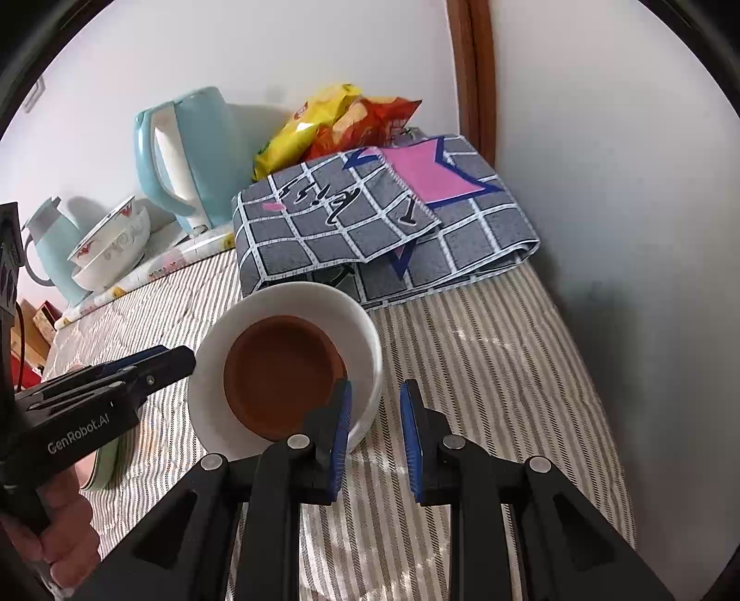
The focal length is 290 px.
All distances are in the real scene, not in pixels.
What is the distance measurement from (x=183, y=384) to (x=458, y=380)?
9.36 inches

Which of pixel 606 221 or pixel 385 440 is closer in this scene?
pixel 385 440

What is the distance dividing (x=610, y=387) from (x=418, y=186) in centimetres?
33.9

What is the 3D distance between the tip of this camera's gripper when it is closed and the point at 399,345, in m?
0.084

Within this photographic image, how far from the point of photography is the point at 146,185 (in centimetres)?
21.4

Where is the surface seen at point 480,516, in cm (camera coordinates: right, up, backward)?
(2.3, -4.5, -4.9)

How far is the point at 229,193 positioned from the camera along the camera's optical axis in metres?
0.314

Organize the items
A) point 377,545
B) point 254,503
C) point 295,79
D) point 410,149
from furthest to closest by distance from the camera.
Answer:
1. point 295,79
2. point 410,149
3. point 377,545
4. point 254,503

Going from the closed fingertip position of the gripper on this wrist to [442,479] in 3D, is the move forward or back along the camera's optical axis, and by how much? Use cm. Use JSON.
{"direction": "back", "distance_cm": 6.3}

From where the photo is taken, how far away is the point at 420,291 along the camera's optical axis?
0.766ft

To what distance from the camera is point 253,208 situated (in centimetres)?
24.9

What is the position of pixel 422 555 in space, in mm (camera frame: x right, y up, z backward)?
(28, -141, -122)

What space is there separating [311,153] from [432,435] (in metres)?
0.365

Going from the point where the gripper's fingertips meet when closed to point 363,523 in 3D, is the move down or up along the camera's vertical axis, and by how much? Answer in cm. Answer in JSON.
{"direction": "down", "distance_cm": 8.9}

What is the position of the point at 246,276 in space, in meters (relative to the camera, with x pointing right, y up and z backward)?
(-0.098, 0.029, -0.198)

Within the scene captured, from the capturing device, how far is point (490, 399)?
6.88 inches

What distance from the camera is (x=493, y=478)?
6.0 centimetres

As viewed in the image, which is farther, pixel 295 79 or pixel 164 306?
pixel 295 79

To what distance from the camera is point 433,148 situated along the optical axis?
0.257 metres

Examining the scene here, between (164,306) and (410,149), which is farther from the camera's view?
(164,306)

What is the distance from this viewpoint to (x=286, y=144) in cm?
31.7

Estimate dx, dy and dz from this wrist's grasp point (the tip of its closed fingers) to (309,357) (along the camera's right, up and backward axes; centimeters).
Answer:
(-3.9, 1.3, -2.8)

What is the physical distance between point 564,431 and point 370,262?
203mm

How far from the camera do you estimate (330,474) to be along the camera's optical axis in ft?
0.228

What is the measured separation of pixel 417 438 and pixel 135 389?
0.418 feet

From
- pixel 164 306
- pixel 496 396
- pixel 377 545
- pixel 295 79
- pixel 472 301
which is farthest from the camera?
pixel 295 79

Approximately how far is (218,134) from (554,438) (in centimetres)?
46.1
